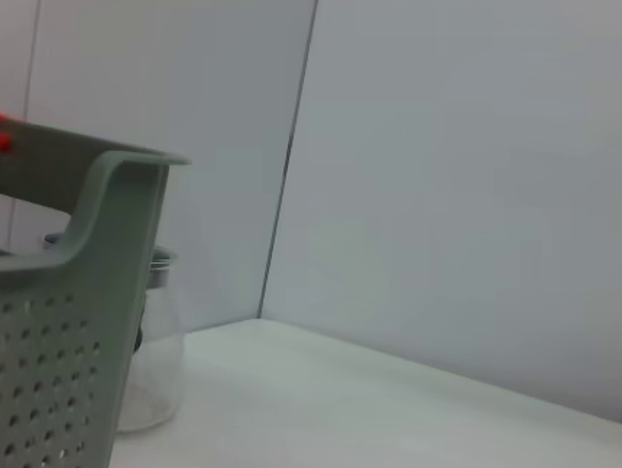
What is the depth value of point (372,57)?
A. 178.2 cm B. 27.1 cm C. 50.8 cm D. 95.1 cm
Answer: D
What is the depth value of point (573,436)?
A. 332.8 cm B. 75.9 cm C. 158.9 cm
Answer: B
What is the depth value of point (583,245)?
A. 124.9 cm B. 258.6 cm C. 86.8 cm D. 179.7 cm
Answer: C
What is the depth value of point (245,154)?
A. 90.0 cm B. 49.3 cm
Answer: A
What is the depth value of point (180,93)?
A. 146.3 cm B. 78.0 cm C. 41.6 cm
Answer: B
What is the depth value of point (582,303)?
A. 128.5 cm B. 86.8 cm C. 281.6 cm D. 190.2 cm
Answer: B
